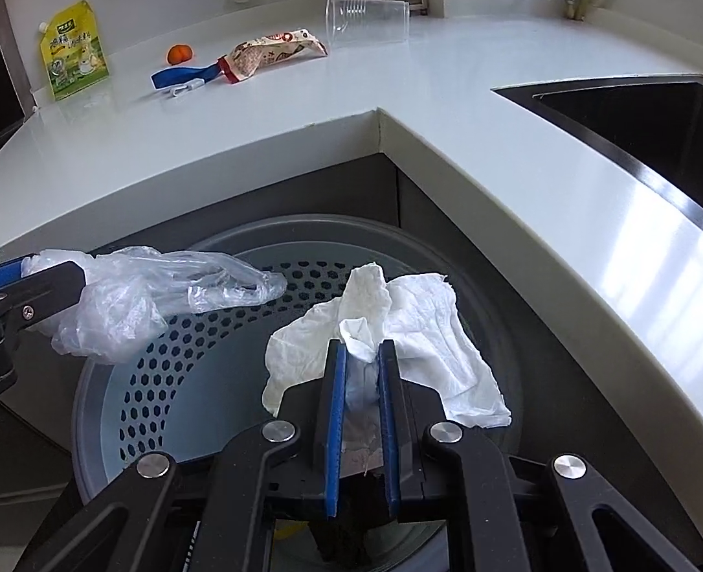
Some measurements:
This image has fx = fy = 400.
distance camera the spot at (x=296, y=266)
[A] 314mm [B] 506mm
A
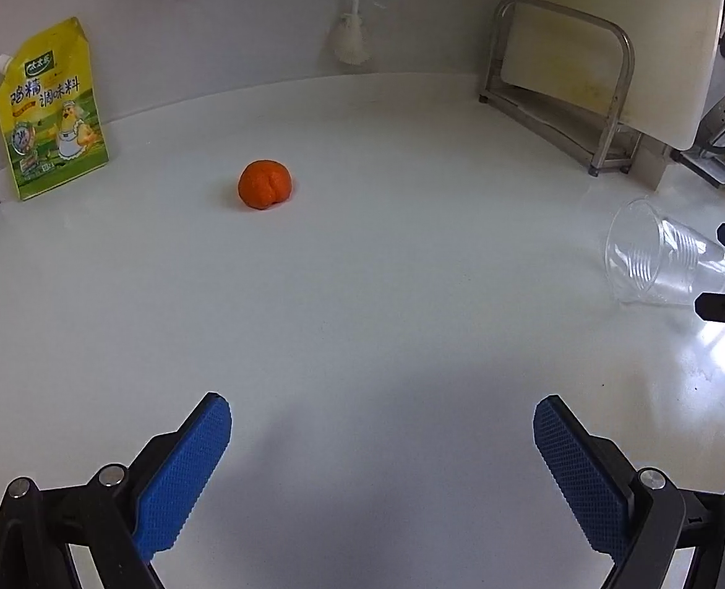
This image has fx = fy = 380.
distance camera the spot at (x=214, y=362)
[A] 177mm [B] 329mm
A
